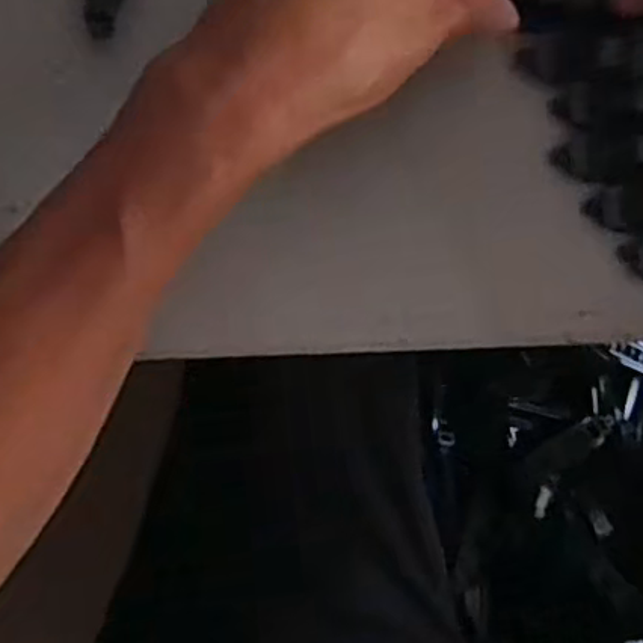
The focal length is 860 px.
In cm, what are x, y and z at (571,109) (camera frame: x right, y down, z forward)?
(9.7, -8.2, 32.1)

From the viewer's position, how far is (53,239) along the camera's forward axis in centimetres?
26.1

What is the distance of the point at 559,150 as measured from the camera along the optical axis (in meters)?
0.326

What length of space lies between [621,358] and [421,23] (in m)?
0.408

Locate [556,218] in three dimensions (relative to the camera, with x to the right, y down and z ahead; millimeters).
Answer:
(94, -41, 329)

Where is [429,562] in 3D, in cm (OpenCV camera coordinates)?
(5.9, 12.7, 44.9)

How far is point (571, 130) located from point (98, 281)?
18.3 cm

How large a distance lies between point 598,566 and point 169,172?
1.527 feet

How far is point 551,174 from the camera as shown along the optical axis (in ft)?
1.077

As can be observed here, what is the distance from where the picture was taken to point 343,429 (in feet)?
1.499

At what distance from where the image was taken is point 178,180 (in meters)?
0.246

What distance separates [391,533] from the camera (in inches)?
17.73

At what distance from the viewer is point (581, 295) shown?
325mm

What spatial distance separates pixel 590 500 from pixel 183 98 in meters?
0.453

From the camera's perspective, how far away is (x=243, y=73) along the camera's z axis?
0.247m

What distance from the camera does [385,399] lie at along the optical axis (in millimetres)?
452
